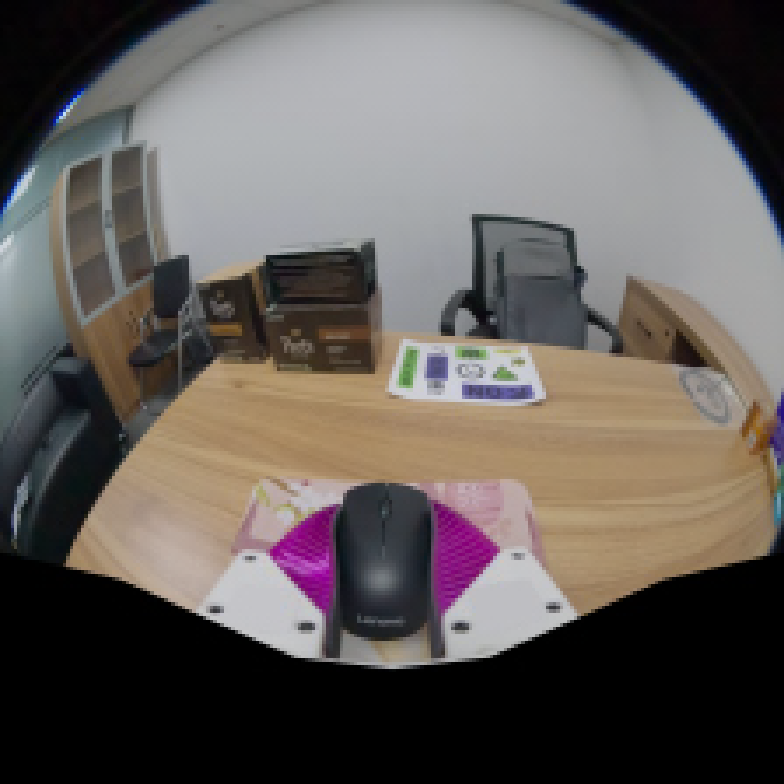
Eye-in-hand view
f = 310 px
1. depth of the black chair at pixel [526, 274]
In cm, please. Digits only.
90.3
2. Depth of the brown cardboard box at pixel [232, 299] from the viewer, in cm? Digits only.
39.1
